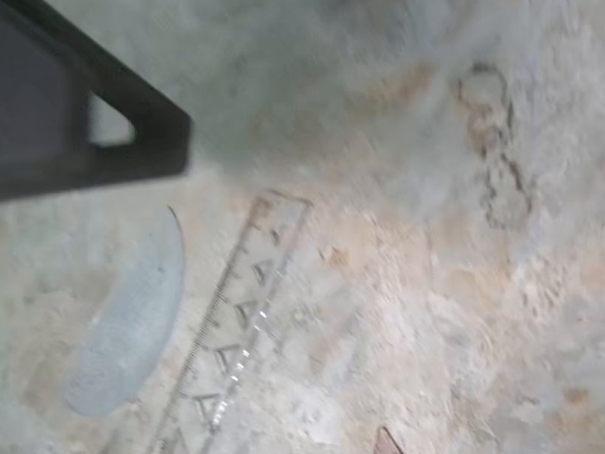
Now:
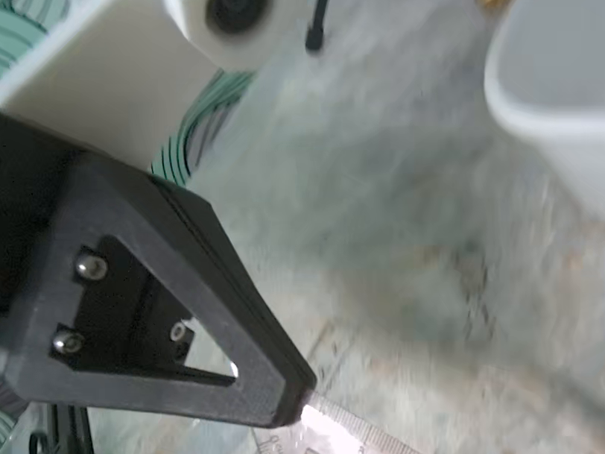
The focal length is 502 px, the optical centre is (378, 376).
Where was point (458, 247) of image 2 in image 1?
[459, 68]
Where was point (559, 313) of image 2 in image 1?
out of view
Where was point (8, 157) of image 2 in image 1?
moved
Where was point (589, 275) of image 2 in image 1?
out of view
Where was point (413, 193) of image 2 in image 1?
out of view
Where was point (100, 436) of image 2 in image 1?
out of view
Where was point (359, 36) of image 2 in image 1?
out of view
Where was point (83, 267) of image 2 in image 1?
out of view
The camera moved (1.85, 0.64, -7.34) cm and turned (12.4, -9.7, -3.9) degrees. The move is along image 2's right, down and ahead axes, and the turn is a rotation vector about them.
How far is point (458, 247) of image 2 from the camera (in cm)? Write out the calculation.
Match in image 1: (459, 68)
Lens distortion: small, but non-square pixels can throw off triangulation
Depth ≈ 23.2 cm
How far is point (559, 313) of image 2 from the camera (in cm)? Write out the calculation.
Match in image 1: out of view, so can't triangulate
Depth ≈ 18.4 cm
